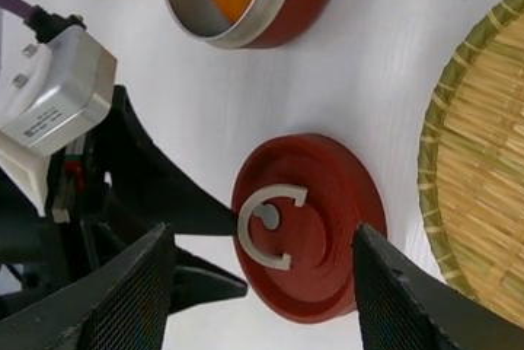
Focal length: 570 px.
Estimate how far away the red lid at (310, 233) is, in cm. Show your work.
Physical size ≈ 11.1 cm
Edge pixels: (304, 134), (316, 322)
Size in pixels = √((316 − 304)² + (322 − 134)²) = 188 px
Depth = focal length × physical size ÷ size in pixels = 570 × 11.1 ÷ 188 = 33.7 cm
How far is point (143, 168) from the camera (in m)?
0.302
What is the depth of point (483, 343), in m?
0.074
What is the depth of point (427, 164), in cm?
27.1
